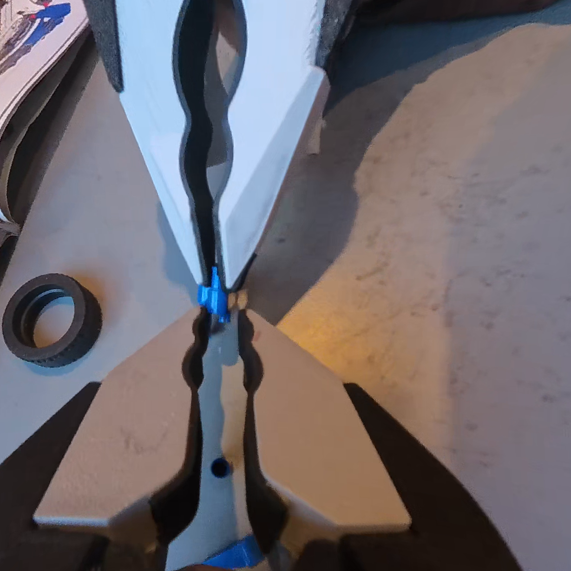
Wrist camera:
Question: How far is the small blue Lego pin at [212, 294] from me, looking through this camera (cm)?
Answer: 13.0 cm

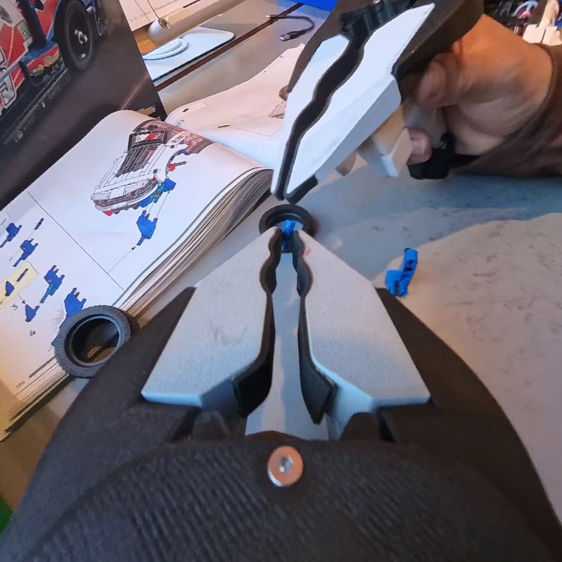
Question: How far is the spot at pixel [51, 97] from me, looking through this camera (cm)?
Answer: 27.6 cm

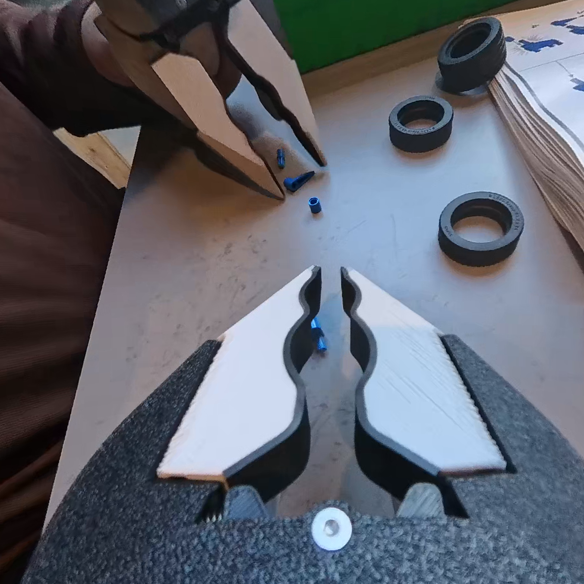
Question: How far is the spot at pixel [479, 140] from me, looking through this camera (cm)?
Answer: 22.3 cm

